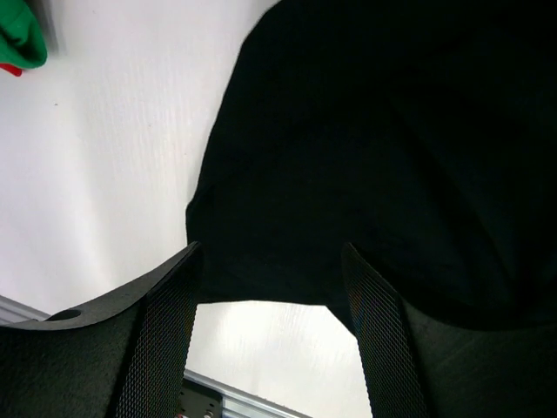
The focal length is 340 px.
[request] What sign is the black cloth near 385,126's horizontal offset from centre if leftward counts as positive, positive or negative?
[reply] Negative.
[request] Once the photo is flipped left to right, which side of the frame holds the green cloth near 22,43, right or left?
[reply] Right.
